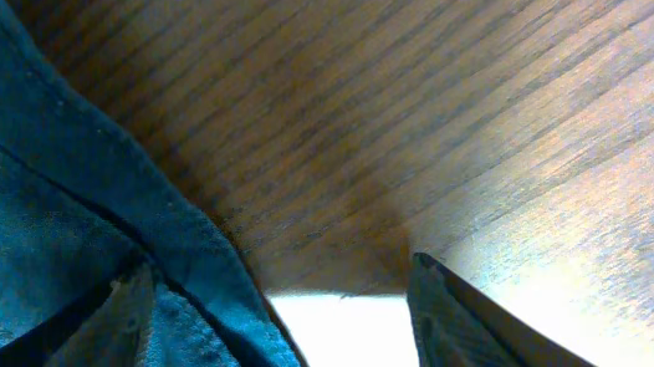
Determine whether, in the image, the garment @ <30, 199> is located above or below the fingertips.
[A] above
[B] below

A

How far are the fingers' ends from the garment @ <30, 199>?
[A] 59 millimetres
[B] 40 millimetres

A

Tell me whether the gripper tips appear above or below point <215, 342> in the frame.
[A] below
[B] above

B

